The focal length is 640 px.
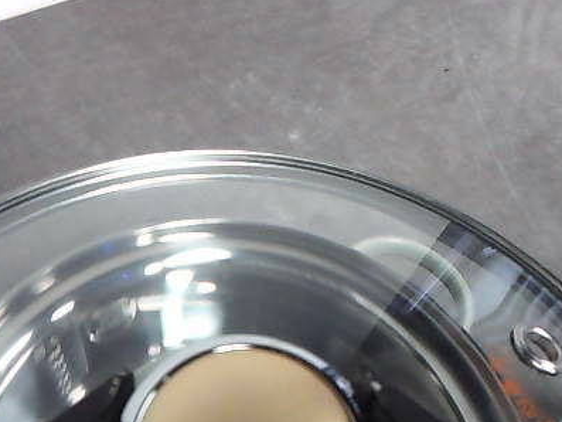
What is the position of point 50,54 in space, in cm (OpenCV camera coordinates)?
(-21.4, -14.5, 59.9)

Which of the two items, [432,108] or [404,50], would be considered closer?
[432,108]

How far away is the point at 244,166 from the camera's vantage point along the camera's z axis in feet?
0.677

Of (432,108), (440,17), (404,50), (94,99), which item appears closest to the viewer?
(94,99)

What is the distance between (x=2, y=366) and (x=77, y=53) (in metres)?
0.490

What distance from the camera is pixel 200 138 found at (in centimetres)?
54.3

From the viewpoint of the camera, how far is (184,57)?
0.615 metres

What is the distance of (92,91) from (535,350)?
48.1 centimetres

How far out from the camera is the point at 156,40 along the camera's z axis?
2.064 feet

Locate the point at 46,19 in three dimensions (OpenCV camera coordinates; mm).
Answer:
(-230, -187, 635)

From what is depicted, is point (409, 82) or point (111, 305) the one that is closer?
point (111, 305)

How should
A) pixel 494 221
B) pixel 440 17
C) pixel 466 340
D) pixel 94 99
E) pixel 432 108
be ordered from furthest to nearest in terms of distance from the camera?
1. pixel 440 17
2. pixel 432 108
3. pixel 94 99
4. pixel 494 221
5. pixel 466 340

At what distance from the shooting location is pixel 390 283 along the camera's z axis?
19.0 centimetres

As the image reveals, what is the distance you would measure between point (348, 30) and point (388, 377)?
544 mm

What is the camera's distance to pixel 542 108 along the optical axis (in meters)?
0.612

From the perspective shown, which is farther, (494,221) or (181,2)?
(181,2)

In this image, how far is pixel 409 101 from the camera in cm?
60.2

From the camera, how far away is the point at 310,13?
0.683 m

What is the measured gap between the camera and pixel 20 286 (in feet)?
0.581

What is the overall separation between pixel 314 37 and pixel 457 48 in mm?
142

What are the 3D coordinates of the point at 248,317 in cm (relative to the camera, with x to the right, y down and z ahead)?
(-0.9, 3.1, 18.5)

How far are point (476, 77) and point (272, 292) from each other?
1.657 feet

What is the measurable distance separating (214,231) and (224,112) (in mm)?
385
